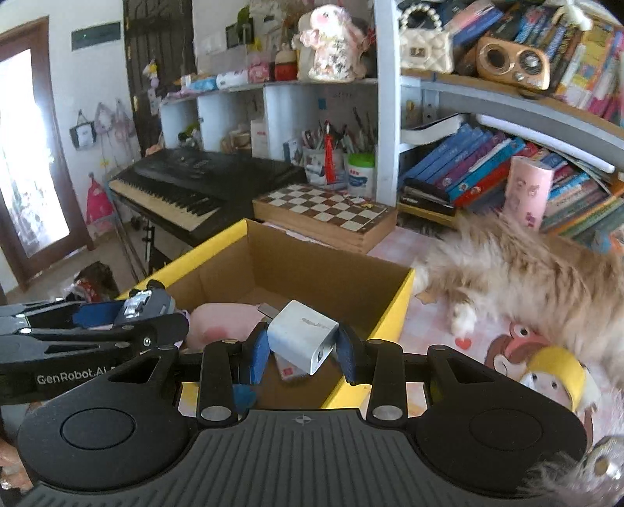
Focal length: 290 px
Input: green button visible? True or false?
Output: False.
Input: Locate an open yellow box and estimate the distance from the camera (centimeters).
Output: (393, 312), 24.7 centimeters
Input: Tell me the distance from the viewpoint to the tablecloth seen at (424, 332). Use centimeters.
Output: 35.7
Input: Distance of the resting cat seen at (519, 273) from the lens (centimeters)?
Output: 32.2
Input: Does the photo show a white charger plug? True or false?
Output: True.
